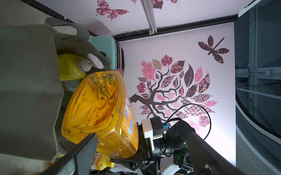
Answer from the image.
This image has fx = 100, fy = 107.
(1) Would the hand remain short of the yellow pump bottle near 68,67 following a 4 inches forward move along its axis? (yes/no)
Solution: Yes.
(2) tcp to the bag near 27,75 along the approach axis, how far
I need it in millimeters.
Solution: About 84 millimeters along the axis.
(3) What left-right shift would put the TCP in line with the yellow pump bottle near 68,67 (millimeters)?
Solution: Best guess: 202 millimeters left.
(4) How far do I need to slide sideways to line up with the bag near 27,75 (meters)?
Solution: About 0.18 meters left.
